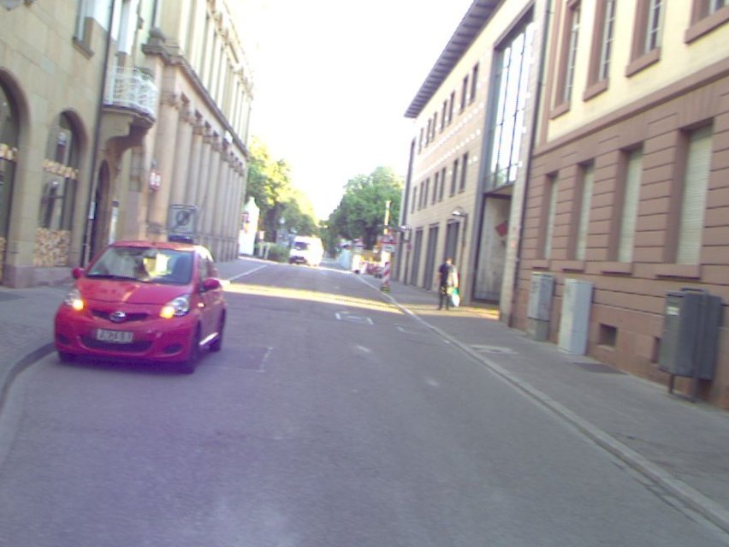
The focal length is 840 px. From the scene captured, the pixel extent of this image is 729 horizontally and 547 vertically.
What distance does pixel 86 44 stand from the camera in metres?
18.2

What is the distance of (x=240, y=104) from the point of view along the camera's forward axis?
50.9 metres

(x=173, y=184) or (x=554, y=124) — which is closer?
(x=554, y=124)

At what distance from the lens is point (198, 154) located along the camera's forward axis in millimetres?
36219

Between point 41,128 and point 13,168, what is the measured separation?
1.07m

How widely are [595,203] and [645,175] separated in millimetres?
2585

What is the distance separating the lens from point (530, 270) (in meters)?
23.3

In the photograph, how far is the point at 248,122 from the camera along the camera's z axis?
5936cm

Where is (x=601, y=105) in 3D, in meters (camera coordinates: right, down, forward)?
(5.05, -3.51, 19.08)

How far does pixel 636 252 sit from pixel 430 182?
31.0 metres

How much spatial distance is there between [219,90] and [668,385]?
1246 inches

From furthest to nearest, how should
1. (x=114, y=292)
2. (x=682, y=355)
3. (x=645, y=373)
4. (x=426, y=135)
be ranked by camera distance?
(x=426, y=135) → (x=645, y=373) → (x=682, y=355) → (x=114, y=292)

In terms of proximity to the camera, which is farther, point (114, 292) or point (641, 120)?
point (641, 120)

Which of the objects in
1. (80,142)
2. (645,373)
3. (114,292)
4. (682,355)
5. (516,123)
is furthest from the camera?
(516,123)

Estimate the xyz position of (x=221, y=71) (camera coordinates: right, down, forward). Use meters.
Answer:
(-7.18, -9.69, 41.35)

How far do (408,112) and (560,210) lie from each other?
39713 mm

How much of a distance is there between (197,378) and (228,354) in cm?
232

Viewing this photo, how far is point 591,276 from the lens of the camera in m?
18.3

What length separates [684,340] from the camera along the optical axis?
40.7 ft

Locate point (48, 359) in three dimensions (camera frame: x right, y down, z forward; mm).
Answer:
(-3673, 960, 9456)

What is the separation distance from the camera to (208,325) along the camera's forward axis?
407 inches

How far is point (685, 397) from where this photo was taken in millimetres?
12948

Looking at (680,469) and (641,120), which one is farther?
(641,120)
